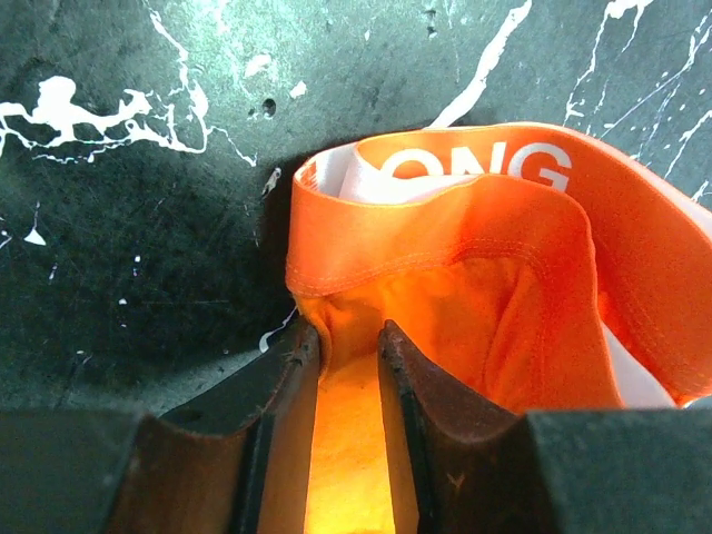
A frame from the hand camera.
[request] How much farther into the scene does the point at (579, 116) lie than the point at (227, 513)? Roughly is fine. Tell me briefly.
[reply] by 106 mm
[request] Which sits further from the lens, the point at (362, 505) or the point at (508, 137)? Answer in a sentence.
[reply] I think the point at (362, 505).
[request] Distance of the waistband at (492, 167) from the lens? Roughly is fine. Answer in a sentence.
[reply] The camera is 141 mm from the waistband at (492, 167).
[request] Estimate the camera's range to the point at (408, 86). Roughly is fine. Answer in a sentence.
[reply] It's about 133 mm away.
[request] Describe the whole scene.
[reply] A bright orange piece of fabric with a wide band, which looks like the waistband of a garment, is between two dark gripper fingers at the bottom of the view. White letters reading "ONG" are visible on the band, and its inner side is white. Behind it is a dark green-black surface marked with white streaks and splotches.
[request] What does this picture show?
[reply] It shows a dark two-fingered gripper at an orange garment with a wide lettered band, on a dark surface with white vein-like marks.
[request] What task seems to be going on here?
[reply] Handling or picking up an orange garment.
